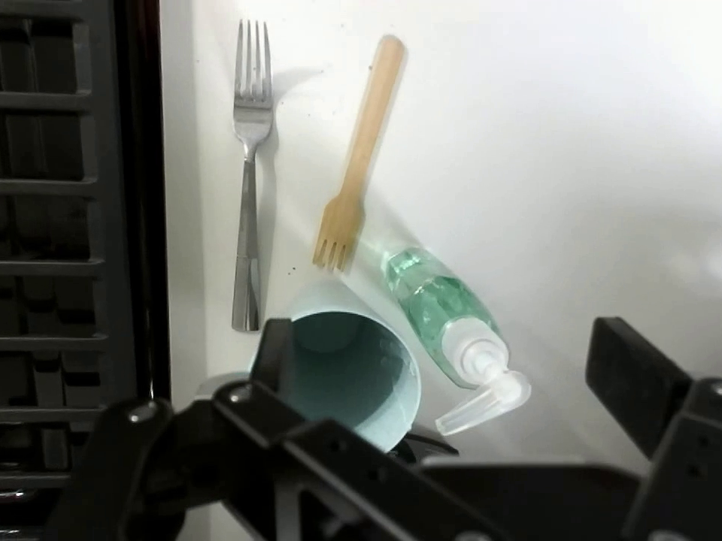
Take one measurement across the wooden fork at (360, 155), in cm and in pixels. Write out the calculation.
Actual span ≈ 16.2 cm
Opposite edges: (328, 269), (395, 37)
Span in pixels = √((395 − 328)² + (269 − 37)²) = 241 px
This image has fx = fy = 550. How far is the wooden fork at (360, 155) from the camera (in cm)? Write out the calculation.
Distance from the camera = focal length × actual span ÷ span in pixels = 550 × 16.2 ÷ 241 = 37.0 cm
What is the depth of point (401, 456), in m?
0.42
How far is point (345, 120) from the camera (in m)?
0.37
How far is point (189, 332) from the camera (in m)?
0.40
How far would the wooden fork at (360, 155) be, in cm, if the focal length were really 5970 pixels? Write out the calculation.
Distance from the camera = focal length × actual span ÷ span in pixels = 5970 × 16.2 ÷ 241 = 401.3 cm
